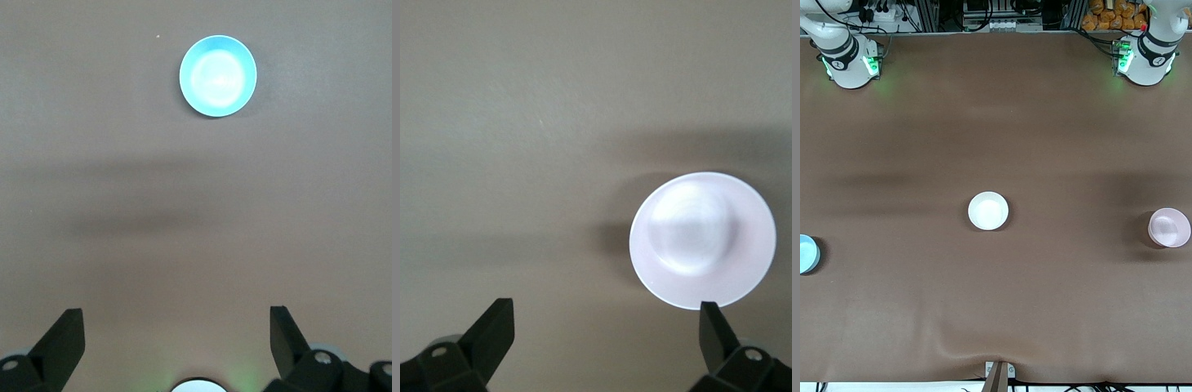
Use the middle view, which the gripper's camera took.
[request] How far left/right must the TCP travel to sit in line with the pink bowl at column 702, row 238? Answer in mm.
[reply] Right by 81 mm.
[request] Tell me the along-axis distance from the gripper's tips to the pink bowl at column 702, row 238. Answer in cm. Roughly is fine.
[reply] About 14 cm.
